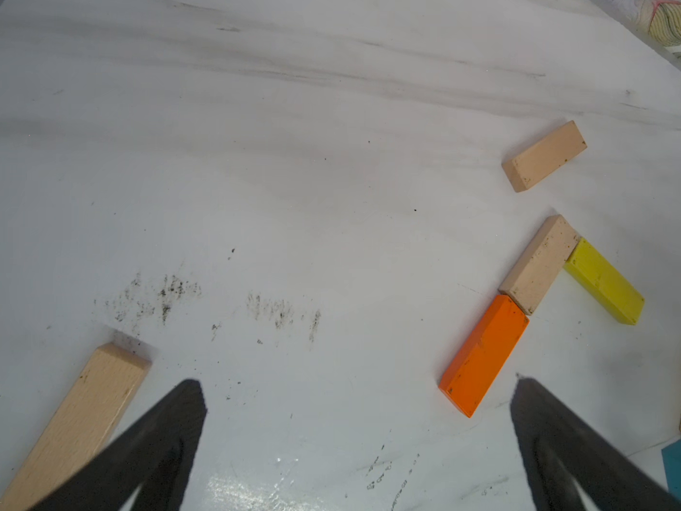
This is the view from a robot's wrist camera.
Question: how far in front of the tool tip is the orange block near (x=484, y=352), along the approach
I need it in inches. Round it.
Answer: 5

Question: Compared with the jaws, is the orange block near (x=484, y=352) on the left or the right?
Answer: right

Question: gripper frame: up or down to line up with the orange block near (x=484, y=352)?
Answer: down

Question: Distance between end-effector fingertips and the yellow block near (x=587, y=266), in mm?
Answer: 283

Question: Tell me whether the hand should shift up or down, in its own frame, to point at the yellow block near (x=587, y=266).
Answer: down

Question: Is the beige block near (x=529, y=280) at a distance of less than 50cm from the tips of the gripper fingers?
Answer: Yep.

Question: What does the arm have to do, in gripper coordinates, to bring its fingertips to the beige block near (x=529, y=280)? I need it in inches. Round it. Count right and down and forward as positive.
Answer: (6, 3, 6)

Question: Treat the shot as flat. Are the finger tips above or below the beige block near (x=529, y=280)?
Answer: Below.

